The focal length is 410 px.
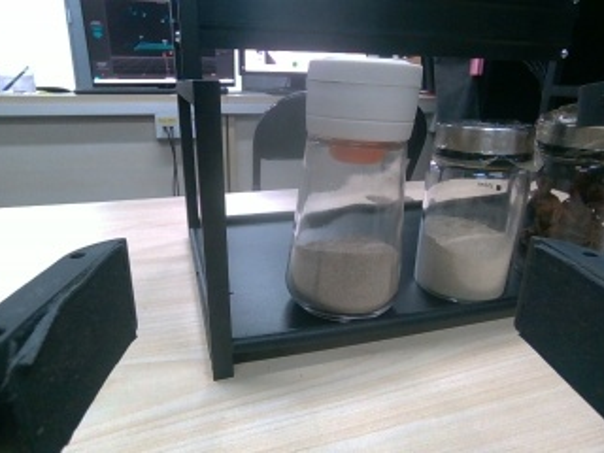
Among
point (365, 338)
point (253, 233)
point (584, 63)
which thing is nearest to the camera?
point (365, 338)

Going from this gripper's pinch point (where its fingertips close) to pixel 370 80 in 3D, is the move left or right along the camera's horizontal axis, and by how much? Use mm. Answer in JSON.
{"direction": "right", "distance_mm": 29}

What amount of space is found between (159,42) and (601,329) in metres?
1.996

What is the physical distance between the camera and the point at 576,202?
0.295m

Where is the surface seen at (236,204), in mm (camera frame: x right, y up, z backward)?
(-82, 27, -508)

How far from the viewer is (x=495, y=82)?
154.0 centimetres

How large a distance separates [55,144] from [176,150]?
1.400 ft

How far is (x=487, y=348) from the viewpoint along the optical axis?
0.846 feet

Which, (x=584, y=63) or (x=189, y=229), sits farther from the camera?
(x=584, y=63)

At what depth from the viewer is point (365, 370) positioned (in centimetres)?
23.4

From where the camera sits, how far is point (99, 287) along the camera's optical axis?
7.6cm

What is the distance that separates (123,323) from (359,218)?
0.572 feet

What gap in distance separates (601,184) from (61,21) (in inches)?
85.32

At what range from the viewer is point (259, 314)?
10.48 inches

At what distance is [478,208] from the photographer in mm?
266

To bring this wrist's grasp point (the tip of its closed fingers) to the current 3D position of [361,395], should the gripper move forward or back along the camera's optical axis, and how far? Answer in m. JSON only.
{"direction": "forward", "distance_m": 0.102}

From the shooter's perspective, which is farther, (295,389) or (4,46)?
(4,46)

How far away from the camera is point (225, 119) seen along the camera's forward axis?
160.8 centimetres

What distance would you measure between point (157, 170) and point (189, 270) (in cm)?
134.1

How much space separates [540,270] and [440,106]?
165.1 centimetres

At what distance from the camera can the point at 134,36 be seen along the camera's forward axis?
1.723 m

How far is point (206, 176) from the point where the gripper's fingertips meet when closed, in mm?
96

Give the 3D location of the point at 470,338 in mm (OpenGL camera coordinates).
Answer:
(108, -72, -268)

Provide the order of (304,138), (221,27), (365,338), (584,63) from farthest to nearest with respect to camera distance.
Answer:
(584,63), (304,138), (221,27), (365,338)

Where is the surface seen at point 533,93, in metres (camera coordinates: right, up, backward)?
(0.798, 0.461, -1.447)

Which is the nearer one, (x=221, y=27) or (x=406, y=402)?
(x=406, y=402)

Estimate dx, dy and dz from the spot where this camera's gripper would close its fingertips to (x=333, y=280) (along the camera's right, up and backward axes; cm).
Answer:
(1.3, -2.6, -14.0)
